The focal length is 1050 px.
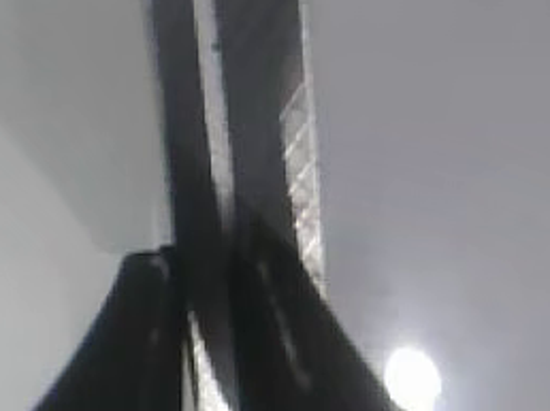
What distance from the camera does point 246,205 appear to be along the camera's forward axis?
0.442 feet

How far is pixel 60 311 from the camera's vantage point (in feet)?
0.474

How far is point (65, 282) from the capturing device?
0.142m

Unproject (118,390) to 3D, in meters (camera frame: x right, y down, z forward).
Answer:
(-0.013, 0.015, 0.089)

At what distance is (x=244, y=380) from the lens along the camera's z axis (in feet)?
0.346

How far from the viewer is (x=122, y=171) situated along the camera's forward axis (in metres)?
0.136

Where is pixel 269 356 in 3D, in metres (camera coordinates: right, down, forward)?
(-0.001, 0.013, 0.095)

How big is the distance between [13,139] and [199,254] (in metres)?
0.028

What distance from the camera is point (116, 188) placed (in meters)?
0.137

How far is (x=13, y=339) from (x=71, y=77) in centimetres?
4.0

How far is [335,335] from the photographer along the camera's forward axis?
0.326 feet

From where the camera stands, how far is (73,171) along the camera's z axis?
134 mm

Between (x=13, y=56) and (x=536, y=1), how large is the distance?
2.43 inches

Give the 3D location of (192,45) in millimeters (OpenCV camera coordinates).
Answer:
(-10, -19, 125)

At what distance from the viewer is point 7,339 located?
0.146 m
